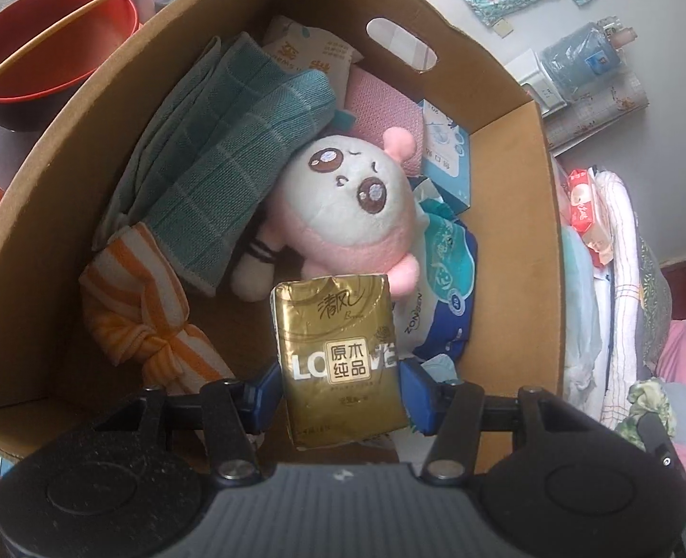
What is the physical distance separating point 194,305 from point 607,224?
0.732 meters

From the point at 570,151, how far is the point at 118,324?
241.2 cm

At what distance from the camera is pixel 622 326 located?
50.6cm

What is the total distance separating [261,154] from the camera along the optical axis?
178 mm

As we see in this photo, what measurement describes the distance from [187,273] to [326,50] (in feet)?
0.709

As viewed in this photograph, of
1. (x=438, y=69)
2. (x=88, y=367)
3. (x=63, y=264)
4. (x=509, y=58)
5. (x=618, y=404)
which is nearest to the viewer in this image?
(x=63, y=264)

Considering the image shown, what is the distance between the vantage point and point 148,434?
6.9 centimetres

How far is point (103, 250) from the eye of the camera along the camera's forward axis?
13.3 cm

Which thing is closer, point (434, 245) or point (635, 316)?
point (434, 245)

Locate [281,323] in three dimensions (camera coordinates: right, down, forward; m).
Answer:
(-0.025, 0.018, 0.141)

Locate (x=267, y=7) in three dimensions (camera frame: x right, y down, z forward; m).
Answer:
(-0.070, -0.253, 0.256)

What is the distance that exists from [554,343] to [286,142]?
0.212 m

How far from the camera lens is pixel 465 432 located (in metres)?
0.071

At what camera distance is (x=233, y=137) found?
0.174m

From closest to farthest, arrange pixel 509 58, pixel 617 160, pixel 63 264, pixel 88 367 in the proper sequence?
pixel 63 264, pixel 88 367, pixel 509 58, pixel 617 160

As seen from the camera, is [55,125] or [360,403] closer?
[55,125]

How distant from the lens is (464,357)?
26.9 cm

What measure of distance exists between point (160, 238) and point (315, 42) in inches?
8.30

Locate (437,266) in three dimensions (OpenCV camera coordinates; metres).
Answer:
(0.069, -0.009, 0.255)

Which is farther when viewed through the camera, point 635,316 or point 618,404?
point 635,316

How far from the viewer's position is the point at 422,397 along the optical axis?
11.0 cm

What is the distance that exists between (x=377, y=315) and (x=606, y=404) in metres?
0.569

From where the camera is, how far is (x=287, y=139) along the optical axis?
18.5cm
